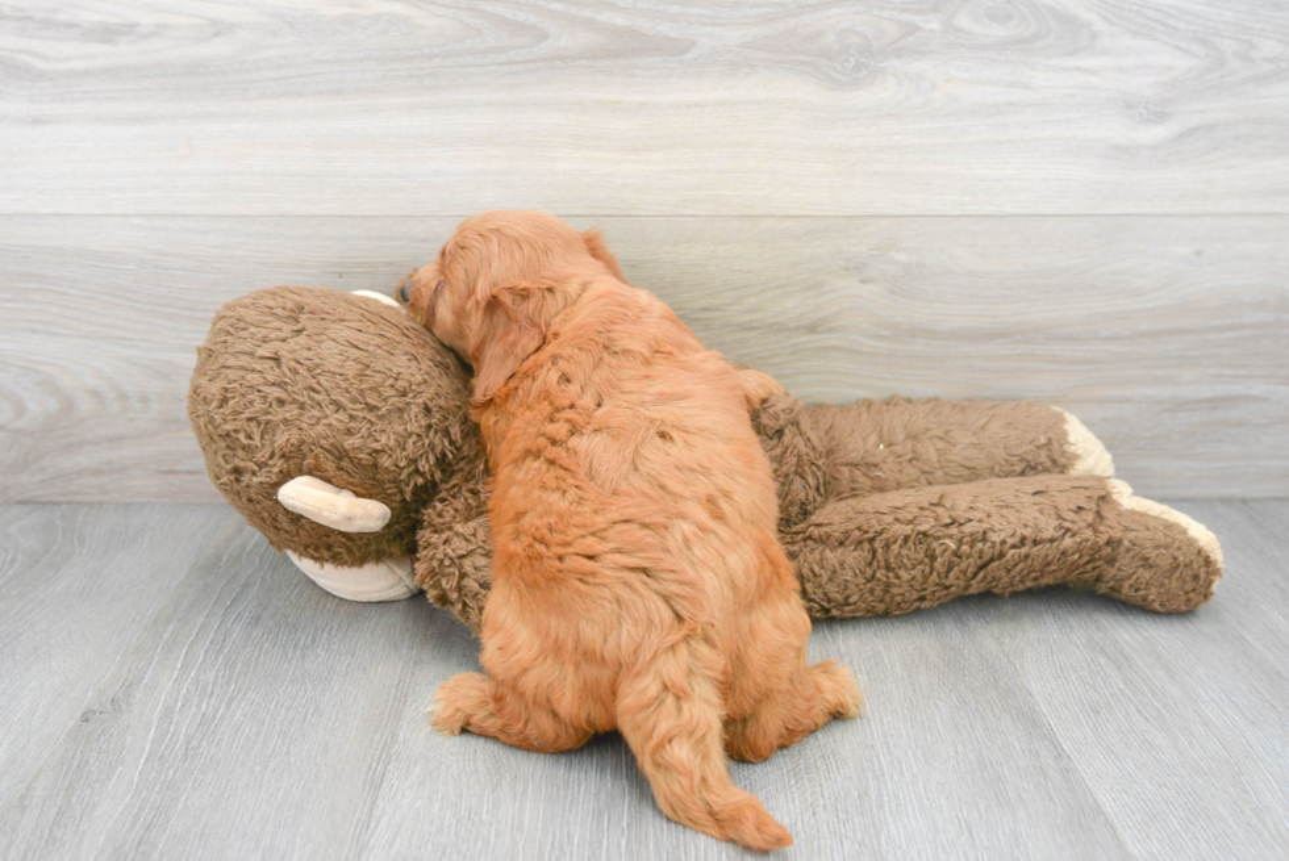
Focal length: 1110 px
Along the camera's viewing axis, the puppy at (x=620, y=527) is 535 mm out.
